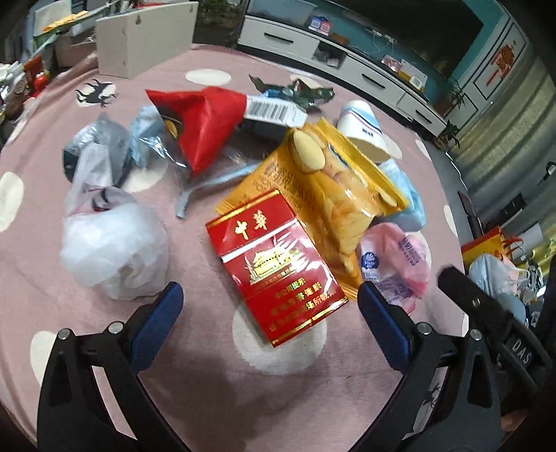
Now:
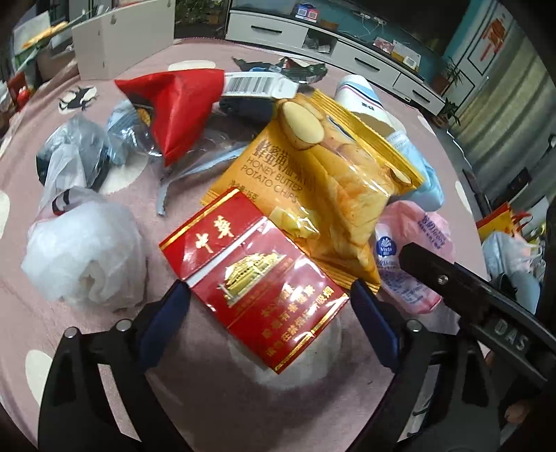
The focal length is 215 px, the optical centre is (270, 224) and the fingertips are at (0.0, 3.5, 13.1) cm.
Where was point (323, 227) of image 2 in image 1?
[317, 238]
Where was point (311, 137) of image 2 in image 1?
[315, 163]
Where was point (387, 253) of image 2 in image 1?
[370, 266]
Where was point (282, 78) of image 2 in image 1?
[295, 108]
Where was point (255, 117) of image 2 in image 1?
[266, 136]
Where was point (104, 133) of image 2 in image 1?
[130, 137]
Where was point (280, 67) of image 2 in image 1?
[292, 89]
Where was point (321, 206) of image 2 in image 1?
[317, 221]
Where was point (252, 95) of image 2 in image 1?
[269, 121]
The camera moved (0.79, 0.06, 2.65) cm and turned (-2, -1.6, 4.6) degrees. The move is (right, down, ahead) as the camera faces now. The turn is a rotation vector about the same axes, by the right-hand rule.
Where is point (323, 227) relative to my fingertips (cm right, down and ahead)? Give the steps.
Same point in image 1: (317, 238)
Lens distortion: small
Corrected for the turn = (317, 238) rotated by (2, 1.6, -4.6) degrees = (324, 226)
Shift in x = 324 - 323 = 1 px, too small to triangulate
Depth by eye: about 12.0 cm
Right of the camera = (x - centre x) * depth / focal length = (323 - 270) * 12.0 / 215 = 3.0 cm
Down from the camera = (y - centre y) * depth / focal length = (227 - 224) * 12.0 / 215 = 0.2 cm
Offset = (right, down, depth) - fingertips = (3.0, 0.2, 12.0) - (0.0, 3.5, 13.1) = (3.0, -3.3, -1.1) cm
If I closed now, would that point be between the fingertips? no
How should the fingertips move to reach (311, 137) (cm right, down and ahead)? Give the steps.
Same point in image 1: (315, 163)
Lens distortion: too large to triangulate
Depth by eye: about 11.4 cm
Right of the camera: about 2.4 cm
Down from the camera: about -5.0 cm
Offset = (right, down, depth) - fingertips = (2.4, -5.0, 11.4) - (0.0, 3.5, 13.1) = (2.4, -8.5, -1.7) cm
If I closed now, would that point be between the fingertips? no
